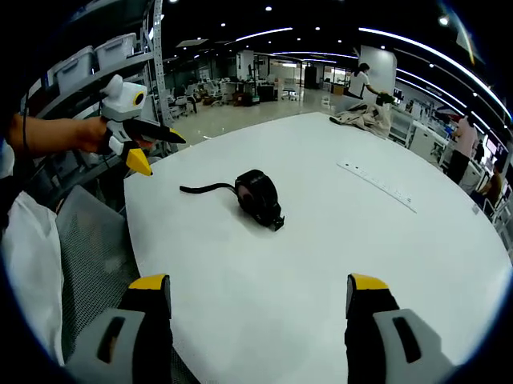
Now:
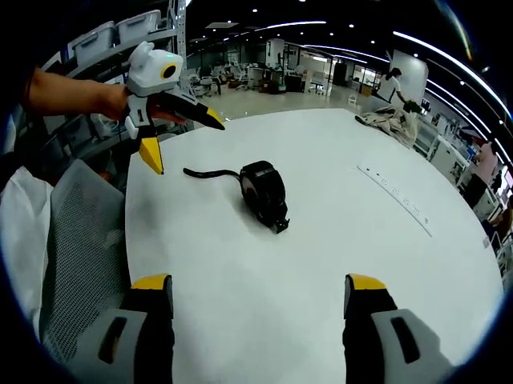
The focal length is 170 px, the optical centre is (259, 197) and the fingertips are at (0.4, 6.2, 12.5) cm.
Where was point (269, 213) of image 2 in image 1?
[266, 214]
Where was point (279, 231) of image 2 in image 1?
[277, 229]
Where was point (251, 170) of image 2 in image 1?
[245, 179]
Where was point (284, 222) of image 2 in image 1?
[280, 219]
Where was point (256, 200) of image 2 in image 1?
[254, 204]
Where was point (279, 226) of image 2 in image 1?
[276, 224]
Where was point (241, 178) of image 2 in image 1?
[237, 187]
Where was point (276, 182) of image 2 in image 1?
[269, 186]
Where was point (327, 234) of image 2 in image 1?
[319, 227]
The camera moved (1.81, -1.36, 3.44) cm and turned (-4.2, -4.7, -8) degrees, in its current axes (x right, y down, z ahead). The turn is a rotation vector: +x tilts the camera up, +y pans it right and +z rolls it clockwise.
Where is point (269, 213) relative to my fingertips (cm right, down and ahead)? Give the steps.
Match in image 1: (266, 214)
Lens distortion: too large to triangulate
Depth: about 25.7 cm
Right of the camera = (x - centre x) * depth / focal length = (269 - 259) * 25.7 / 170 = 1.5 cm
Down from the camera = (y - centre y) * depth / focal length = (213 - 197) * 25.7 / 170 = 2.4 cm
From the fingertips = (right, down, depth) - fingertips = (1.5, 2.4, 25.7) - (0.4, 6.2, 12.5) = (1.1, -3.8, 13.2) cm
Is that point where the fingertips would close? no
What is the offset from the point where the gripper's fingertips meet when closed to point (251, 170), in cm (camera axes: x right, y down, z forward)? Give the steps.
Match in image 1: (245, 179)
Lens distortion: too large to triangulate
Depth: about 25.0 cm
Right of the camera = (x - centre x) * depth / focal length = (251 - 259) * 25.0 / 170 = -1.2 cm
Down from the camera = (y - centre y) * depth / focal length = (170 - 197) * 25.0 / 170 = -4.0 cm
From the fingertips = (right, down, depth) - fingertips = (-1.2, -4.0, 25.0) - (0.4, 6.2, 12.5) = (-1.6, -10.2, 12.5) cm
Is that point where the fingertips would close? no
